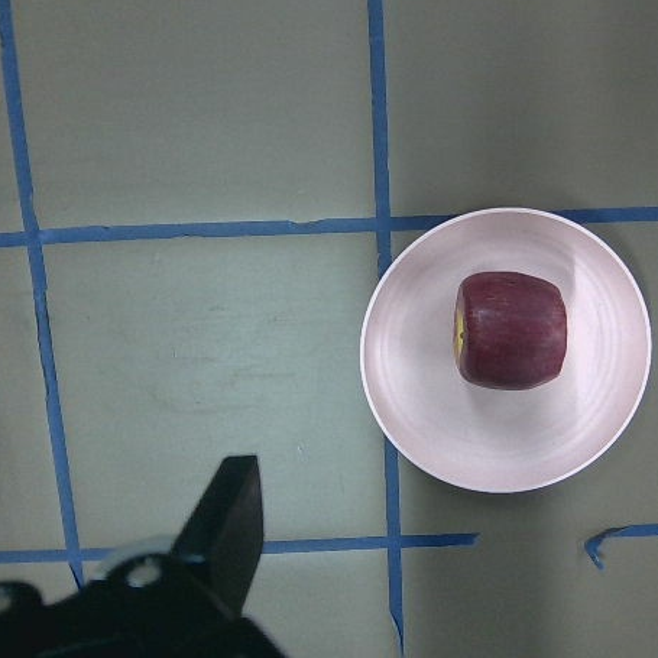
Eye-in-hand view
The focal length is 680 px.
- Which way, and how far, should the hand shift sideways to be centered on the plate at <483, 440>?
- That's 0.032 m right.
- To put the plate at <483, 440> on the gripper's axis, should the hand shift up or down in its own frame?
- Move the gripper down.
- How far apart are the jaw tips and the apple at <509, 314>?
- It's 0.246 m.
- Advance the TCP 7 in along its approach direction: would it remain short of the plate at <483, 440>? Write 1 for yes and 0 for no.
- 1
